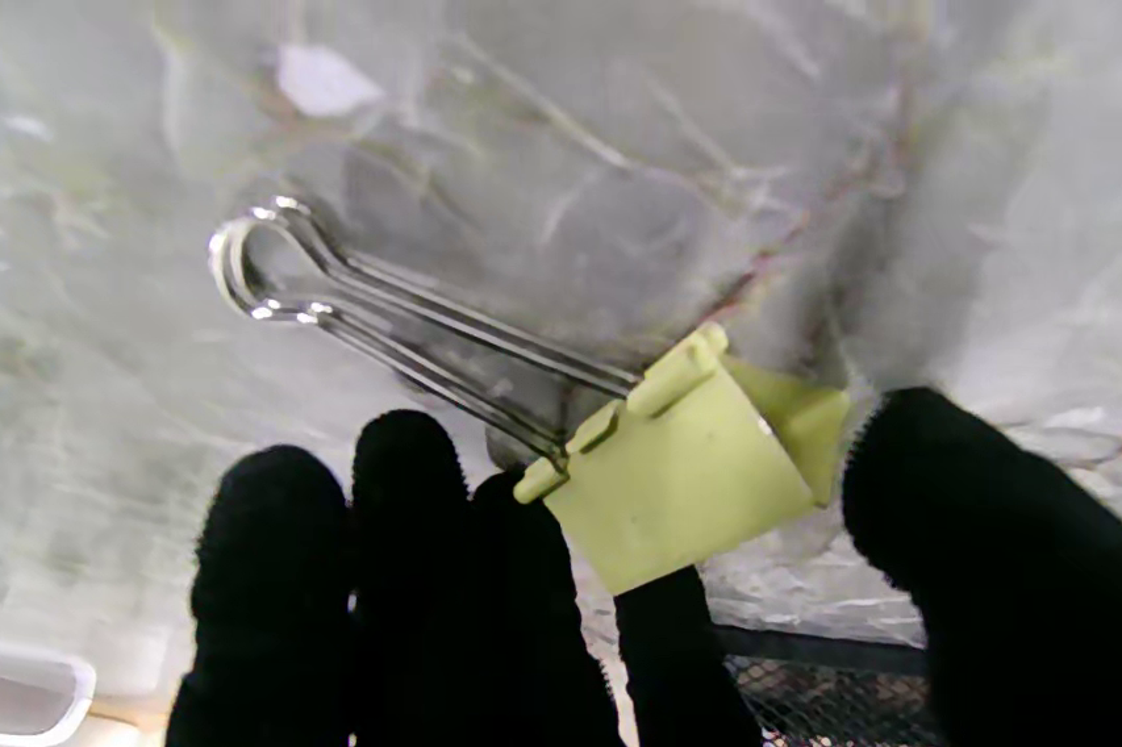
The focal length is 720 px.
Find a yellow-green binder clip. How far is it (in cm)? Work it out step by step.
Position in the image: (687, 475)
Edges: (633, 388), (755, 536)
Span in pixels = sqrt((755 - 633)^2 + (536 - 388)^2) = 192 px
Real span: about 2.6 cm
Depth = focal length * real span / span in pixels = 720 * 2.6 / 192 = 9.8 cm
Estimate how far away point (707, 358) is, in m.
0.09
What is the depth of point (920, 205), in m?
0.07
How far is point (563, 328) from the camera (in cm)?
9.6
